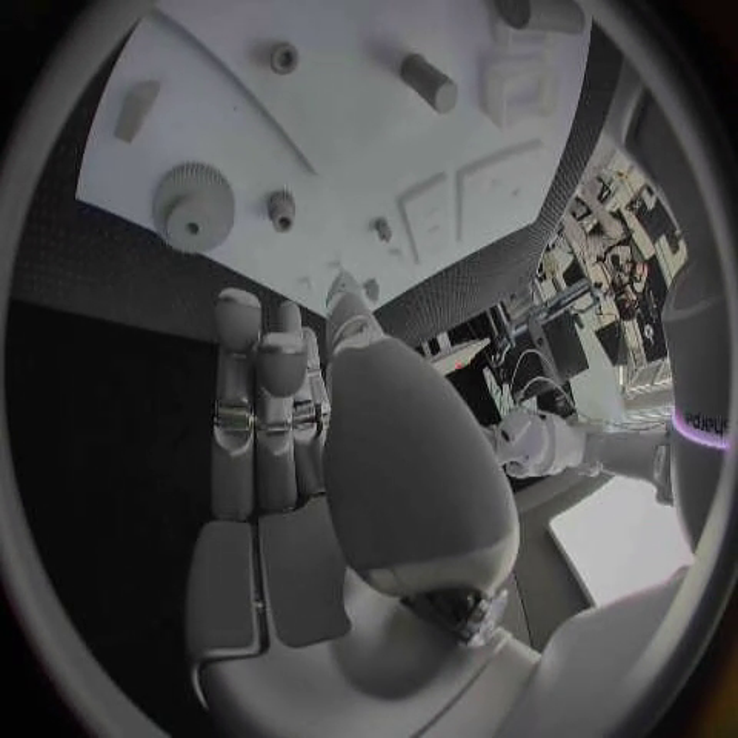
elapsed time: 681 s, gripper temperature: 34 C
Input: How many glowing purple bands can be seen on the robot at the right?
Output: There is one glowing purple band.
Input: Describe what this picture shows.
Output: A grey robotic hand is seen up close through a round, wide-angle view, reaching toward a white surface with small grey parts on it, including a toothed gear and a cylinder. To the right there is a cluttered workspace with equipment and cables, along with part of another robot arm or body that has a glowing purple band.
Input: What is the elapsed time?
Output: The elapsed time is 681 s.
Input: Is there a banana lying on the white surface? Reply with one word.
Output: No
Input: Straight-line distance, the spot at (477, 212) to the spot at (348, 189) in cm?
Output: From the spot at (477, 212) to the spot at (348, 189) it is 16.9 cm.
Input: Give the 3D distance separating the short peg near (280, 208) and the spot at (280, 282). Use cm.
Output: Taking depth into account, the short peg near (280, 208) and the spot at (280, 282) are 9.4 cm apart.
